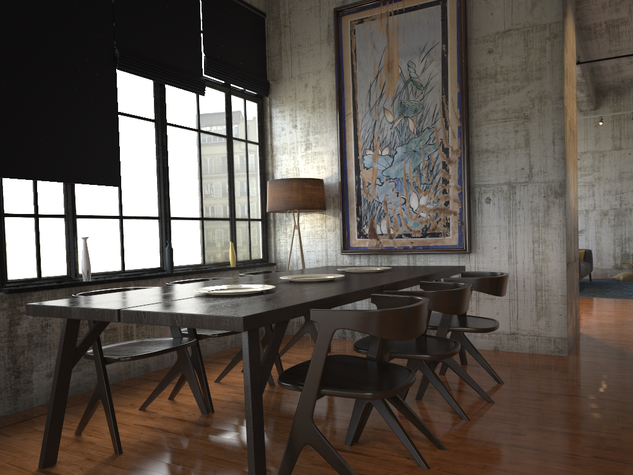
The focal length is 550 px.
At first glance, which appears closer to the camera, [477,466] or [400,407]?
[477,466]

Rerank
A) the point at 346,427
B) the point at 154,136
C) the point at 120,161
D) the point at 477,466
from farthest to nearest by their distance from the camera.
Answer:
the point at 154,136
the point at 120,161
the point at 346,427
the point at 477,466

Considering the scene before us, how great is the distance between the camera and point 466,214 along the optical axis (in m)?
6.16

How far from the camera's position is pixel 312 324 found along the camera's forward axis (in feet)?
19.4

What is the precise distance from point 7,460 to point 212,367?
2.51 m

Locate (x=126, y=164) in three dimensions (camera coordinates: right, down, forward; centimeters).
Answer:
(-192, -92, 553)

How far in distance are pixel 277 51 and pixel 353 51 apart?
120 cm

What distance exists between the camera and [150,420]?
412 cm

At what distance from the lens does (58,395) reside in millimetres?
3321

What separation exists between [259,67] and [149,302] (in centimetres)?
510

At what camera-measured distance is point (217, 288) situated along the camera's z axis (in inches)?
146

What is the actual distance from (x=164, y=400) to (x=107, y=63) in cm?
321

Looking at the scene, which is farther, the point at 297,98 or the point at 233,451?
the point at 297,98

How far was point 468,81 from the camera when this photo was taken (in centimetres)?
621

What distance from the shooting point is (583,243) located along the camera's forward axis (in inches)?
620

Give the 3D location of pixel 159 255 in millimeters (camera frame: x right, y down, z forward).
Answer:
(-1696, -1, 5906)

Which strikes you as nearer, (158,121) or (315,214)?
(158,121)

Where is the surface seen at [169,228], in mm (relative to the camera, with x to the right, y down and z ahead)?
(-1606, -291, 5993)

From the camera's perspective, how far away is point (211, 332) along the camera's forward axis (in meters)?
4.43

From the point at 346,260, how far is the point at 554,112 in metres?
2.94

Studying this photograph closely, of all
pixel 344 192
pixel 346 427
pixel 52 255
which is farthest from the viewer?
pixel 344 192

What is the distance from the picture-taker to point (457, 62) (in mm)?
6203

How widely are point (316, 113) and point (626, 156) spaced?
11687 mm
